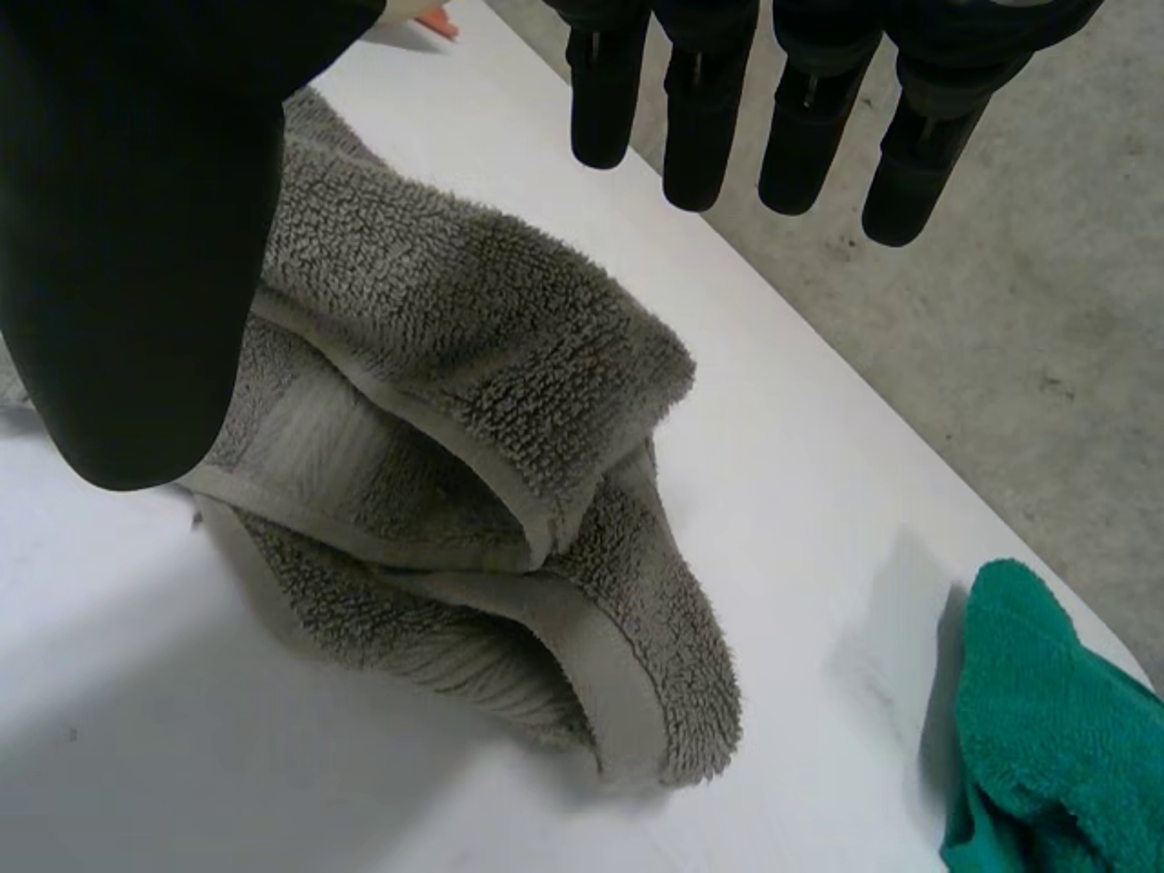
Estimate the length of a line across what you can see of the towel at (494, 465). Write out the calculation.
True span ≈ 11.8 cm
Edge pixels: (404, 676), (585, 257)
Apparent span = √((585 - 404)² + (676 - 257)²) = 456 px
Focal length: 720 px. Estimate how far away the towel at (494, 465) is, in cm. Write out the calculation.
Distance from the camera = focal length · true span / apparent span = 720 · 11.8 / 456 = 18.6 cm
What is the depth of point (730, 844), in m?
0.223
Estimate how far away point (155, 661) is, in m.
0.162
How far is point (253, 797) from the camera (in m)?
0.155
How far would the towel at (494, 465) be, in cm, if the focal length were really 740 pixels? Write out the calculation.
Distance from the camera = focal length · true span / apparent span = 740 · 11.8 / 456 = 19.1 cm
